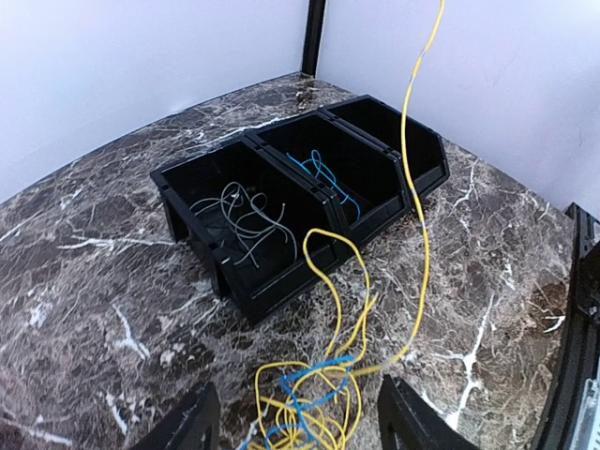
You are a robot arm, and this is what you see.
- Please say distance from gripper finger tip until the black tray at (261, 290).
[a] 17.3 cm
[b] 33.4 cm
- a
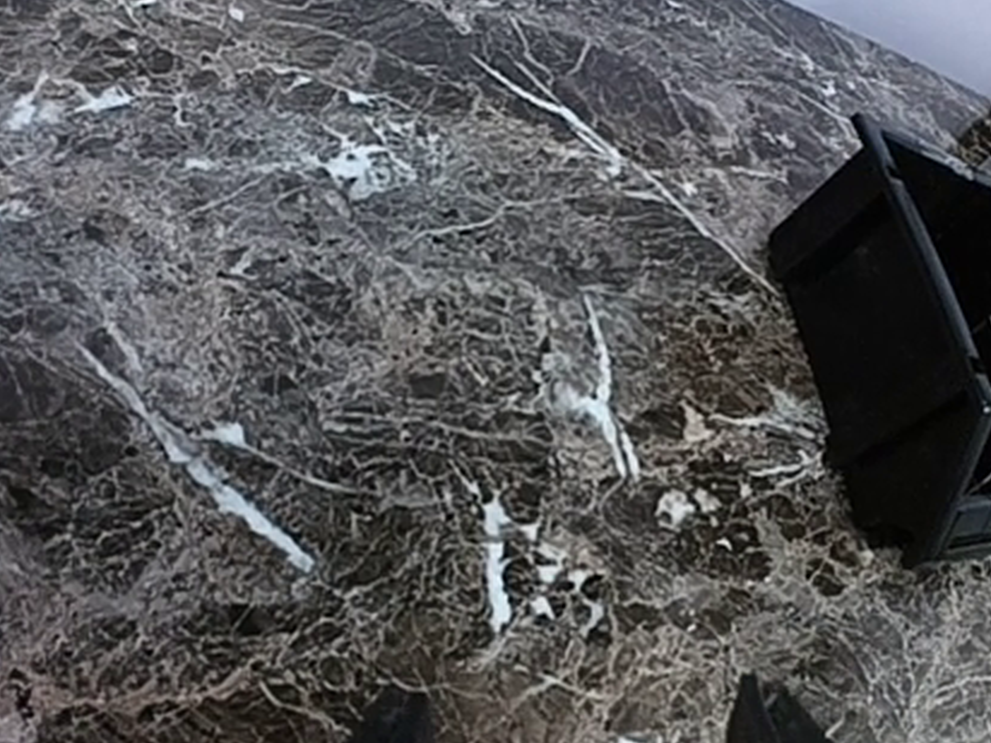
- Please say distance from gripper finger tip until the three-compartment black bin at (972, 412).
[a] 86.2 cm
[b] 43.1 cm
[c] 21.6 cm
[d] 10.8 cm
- c
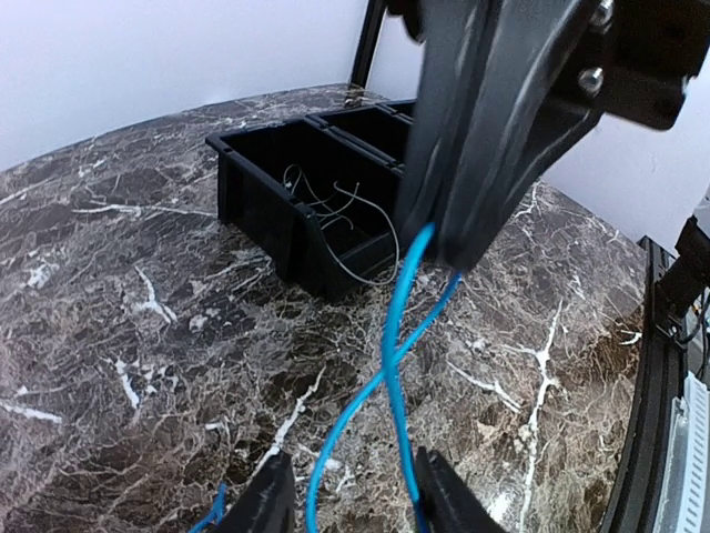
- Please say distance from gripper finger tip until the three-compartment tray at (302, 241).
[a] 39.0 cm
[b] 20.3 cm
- b
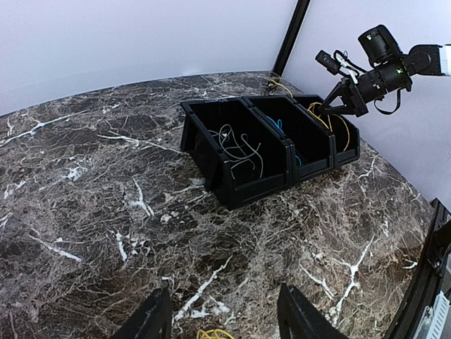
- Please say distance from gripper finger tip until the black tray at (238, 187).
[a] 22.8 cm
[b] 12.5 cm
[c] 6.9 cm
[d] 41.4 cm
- a
